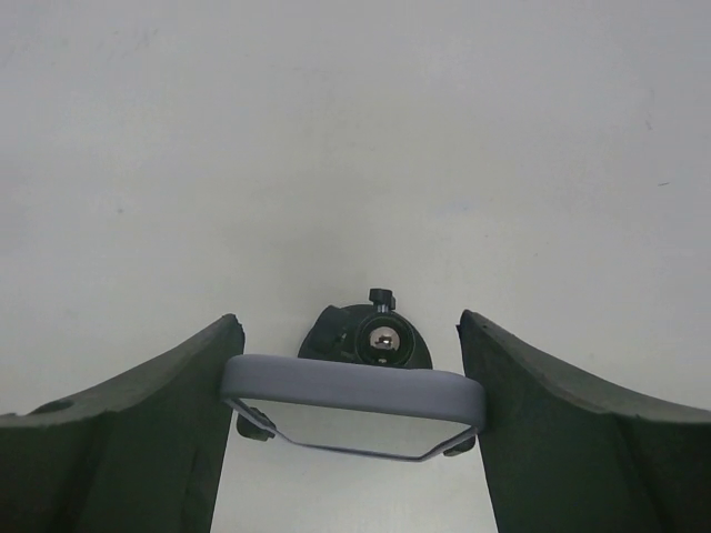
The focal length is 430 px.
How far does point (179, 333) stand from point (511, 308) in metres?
0.286

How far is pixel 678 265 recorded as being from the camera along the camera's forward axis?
401 millimetres

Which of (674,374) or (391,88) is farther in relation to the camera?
(391,88)

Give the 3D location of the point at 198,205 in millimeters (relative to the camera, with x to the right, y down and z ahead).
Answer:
(-144, -61, 393)

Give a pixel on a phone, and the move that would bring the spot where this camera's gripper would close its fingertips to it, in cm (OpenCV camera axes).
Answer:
[352,383], offset (0.0, 1.0, -4.0)

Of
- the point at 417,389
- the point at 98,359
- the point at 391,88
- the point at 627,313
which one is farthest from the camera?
the point at 391,88

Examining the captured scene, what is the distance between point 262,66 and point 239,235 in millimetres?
187

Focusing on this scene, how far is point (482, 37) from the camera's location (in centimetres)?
46.7

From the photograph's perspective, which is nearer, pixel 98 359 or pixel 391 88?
pixel 98 359

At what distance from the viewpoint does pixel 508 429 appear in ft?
0.340

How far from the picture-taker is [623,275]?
1.297ft

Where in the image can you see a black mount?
(368,333)

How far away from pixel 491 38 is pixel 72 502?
1.745 feet

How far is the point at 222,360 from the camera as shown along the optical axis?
0.121m

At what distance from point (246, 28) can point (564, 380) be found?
488mm

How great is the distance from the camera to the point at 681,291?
0.394 metres

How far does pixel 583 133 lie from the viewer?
0.438 metres

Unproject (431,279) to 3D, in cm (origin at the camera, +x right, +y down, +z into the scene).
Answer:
(6.6, 0.6, 38.5)

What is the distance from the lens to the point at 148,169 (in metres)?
0.401
